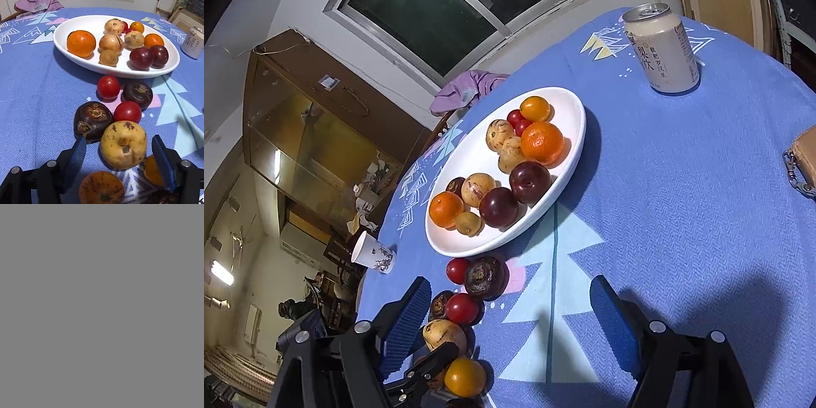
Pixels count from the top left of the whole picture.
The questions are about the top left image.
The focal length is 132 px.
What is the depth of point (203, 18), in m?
0.94
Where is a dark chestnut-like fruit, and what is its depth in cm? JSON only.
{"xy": [92, 121], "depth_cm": 12.7}
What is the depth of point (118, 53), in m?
0.22
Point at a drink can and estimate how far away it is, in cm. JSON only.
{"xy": [193, 42], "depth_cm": 29.6}
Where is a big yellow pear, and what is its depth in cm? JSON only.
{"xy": [122, 145], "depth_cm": 10.5}
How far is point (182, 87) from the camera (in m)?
0.23
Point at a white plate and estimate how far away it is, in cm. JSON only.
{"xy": [172, 64], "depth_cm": 21.4}
